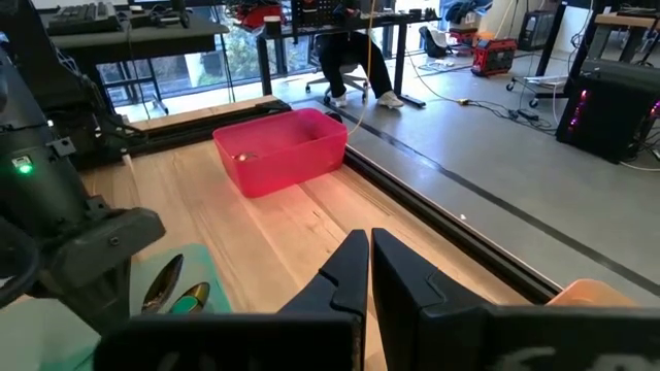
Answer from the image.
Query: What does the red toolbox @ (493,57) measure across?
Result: 46.9 cm
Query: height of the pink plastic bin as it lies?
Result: 6.1 cm
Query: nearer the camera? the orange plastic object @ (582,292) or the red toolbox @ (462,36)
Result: The orange plastic object
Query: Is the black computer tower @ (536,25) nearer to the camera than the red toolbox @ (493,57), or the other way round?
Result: The red toolbox
